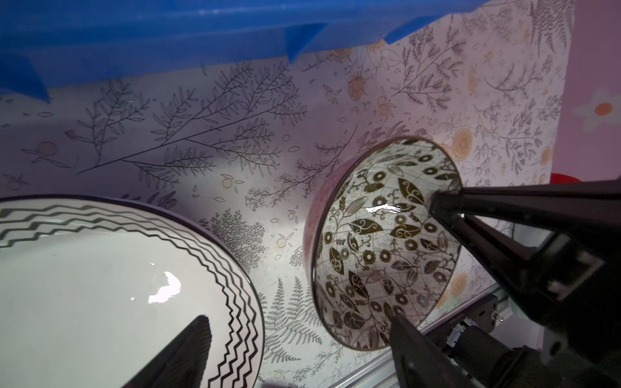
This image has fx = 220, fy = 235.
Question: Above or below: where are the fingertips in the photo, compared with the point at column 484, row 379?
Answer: above

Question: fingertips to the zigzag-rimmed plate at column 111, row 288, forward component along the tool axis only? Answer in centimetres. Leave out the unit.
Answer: 5.2

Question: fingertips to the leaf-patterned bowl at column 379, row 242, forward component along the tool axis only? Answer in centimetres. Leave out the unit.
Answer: 8.3

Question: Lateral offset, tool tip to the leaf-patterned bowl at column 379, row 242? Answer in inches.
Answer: 2.6 right

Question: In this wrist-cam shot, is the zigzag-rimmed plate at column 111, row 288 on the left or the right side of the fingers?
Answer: left

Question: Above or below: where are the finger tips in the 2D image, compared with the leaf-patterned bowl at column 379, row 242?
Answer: below

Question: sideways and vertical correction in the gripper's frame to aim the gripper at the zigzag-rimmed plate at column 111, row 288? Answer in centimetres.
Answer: 13.3 left, 3.1 down

